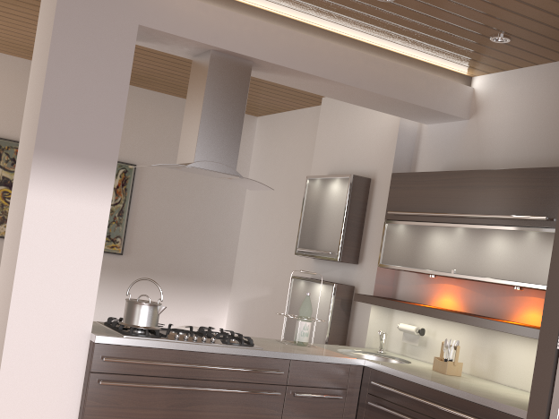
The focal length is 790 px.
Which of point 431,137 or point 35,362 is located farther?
point 431,137

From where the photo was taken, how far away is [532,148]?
4460mm

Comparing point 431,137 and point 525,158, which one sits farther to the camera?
point 431,137

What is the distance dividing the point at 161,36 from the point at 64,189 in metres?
0.95

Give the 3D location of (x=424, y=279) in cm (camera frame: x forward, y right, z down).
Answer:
(506, 92, 45)

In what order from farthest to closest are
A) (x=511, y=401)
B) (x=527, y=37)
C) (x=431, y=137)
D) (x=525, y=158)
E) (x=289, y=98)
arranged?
(x=289, y=98) → (x=431, y=137) → (x=525, y=158) → (x=527, y=37) → (x=511, y=401)

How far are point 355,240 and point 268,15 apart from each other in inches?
70.2

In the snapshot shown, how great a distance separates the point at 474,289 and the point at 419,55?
55.3 inches

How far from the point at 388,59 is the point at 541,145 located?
1.00 metres

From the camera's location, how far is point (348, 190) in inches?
213

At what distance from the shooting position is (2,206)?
6430 millimetres

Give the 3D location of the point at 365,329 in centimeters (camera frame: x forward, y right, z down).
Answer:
(526, 58, 80)

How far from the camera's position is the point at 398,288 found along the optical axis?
17.3 ft

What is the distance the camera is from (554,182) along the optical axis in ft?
12.7

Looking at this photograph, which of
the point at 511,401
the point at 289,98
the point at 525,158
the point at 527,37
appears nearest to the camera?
the point at 511,401

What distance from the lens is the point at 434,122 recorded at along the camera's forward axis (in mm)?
5191

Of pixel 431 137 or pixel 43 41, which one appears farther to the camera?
pixel 431 137

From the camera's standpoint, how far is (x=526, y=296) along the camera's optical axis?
4.30m

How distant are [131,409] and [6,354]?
66cm

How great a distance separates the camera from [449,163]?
5.05m

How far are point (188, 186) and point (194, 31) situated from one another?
10.7 ft

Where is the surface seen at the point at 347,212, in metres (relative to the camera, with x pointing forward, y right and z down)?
(5.41, 0.46, 0.02)

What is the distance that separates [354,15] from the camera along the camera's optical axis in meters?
4.17
